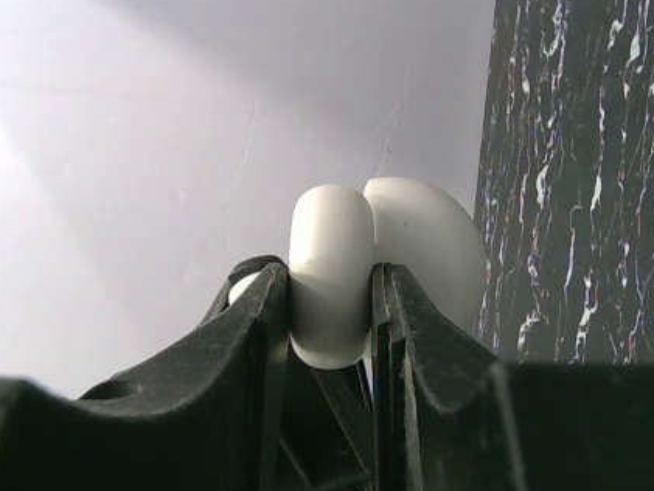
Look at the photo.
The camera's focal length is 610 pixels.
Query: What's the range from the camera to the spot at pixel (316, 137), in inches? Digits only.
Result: 33.7
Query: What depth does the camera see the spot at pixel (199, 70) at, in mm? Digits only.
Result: 853
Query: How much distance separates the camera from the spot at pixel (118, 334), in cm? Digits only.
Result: 87.9
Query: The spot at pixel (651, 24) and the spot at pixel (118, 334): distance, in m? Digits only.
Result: 0.756
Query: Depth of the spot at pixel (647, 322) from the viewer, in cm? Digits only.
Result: 37.0
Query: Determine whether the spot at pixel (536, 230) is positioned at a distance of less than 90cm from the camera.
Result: yep
